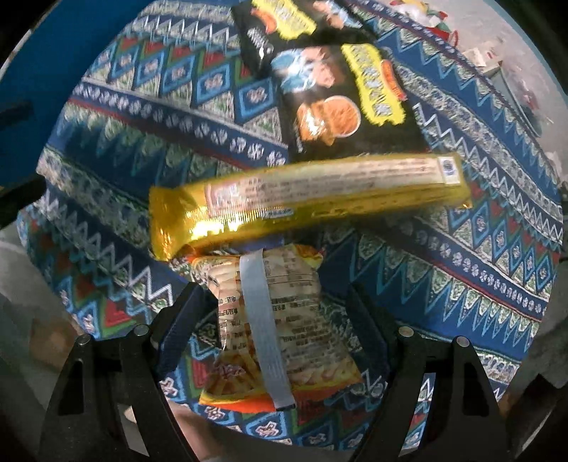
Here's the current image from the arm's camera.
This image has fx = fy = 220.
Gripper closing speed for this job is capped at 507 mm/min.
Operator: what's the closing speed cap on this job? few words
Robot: 507 mm/min
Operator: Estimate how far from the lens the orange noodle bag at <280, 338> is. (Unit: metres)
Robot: 0.075
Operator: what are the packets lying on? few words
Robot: a blue patterned cloth
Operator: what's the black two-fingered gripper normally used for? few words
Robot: grasping and picking up objects
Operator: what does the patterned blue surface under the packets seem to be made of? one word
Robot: fabric
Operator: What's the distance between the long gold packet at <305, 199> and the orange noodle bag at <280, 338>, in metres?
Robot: 0.061
